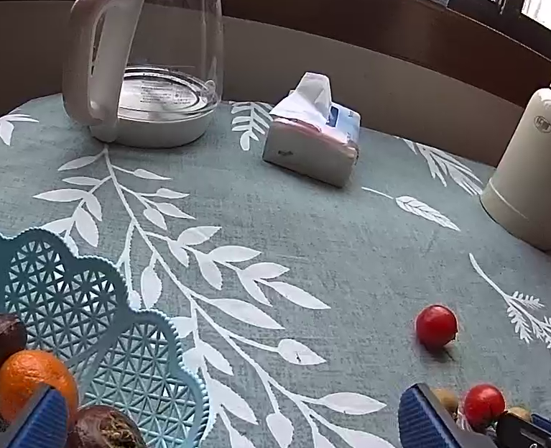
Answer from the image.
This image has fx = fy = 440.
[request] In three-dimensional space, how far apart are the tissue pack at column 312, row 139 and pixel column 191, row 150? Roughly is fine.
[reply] roughly 5 in
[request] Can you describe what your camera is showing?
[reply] A table with a grey-green cloth patterned with white leaves holds a blue lattice basket of fruit, a clear jug with a pale handle, a pack of tissues, a cream container and some small red and brownish round items near the gripper.
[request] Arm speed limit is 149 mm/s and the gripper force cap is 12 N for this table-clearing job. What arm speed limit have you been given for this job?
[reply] The arm speed limit is 149 mm/s.
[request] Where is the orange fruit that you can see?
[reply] In the blue lattice basket
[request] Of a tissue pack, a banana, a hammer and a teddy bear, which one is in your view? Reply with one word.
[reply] Tissues
